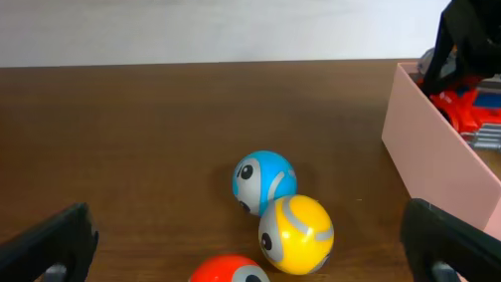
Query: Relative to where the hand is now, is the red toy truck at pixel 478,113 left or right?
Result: Hmm, right.
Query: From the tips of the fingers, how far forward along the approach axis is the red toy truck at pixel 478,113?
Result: 18.3cm in the pointing direction.
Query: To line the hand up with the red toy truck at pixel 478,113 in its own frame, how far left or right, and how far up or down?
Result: Go 20.3cm right and 6.1cm down.
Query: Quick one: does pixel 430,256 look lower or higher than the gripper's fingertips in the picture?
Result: Pixel 430,256 is lower in the picture.
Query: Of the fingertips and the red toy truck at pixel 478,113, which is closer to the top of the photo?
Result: The red toy truck at pixel 478,113 is nearer the top of the photo than the fingertips.
